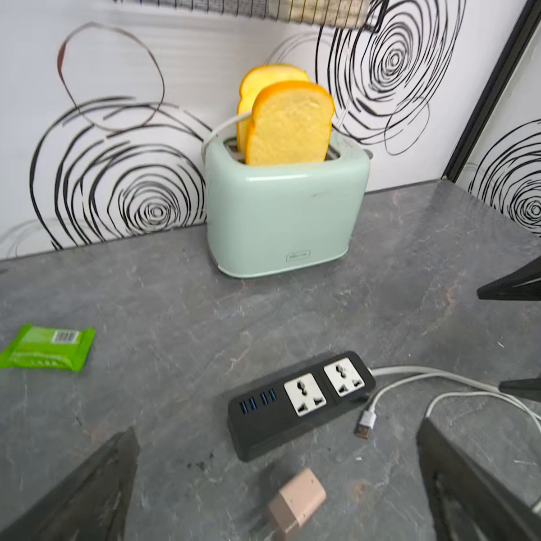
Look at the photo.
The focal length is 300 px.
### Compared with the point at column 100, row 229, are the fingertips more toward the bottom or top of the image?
bottom

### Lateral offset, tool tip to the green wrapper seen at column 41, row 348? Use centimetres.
25.6 cm left

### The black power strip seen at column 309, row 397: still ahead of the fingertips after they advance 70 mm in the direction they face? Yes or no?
yes

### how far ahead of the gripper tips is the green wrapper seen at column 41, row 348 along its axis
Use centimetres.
19.9 cm

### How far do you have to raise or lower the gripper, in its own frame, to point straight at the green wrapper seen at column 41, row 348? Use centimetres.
13.0 cm down

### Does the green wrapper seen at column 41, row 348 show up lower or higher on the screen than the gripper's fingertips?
higher

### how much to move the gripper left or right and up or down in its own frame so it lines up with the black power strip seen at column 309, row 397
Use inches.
1.4 in right, 6.2 in down

